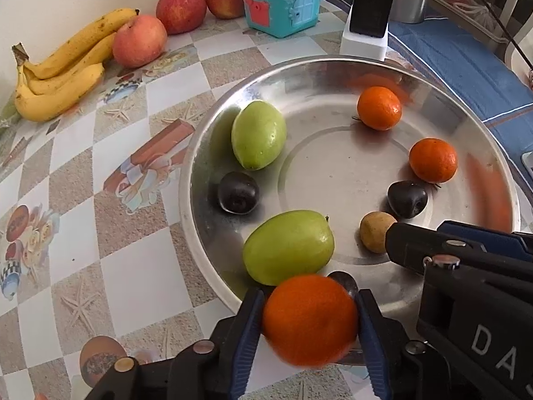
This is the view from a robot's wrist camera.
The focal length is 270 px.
[INFO] width of the orange seen at (x=310, y=326) (centimeters): 3.5
[INFO] deeper of the orange seen at (x=310, y=326) and the round steel tray seen at (x=494, y=150): round steel tray
[INFO] 3D dist the orange seen at (x=310, y=326) to the round steel tray seen at (x=494, y=150) (centimeters): 18.9
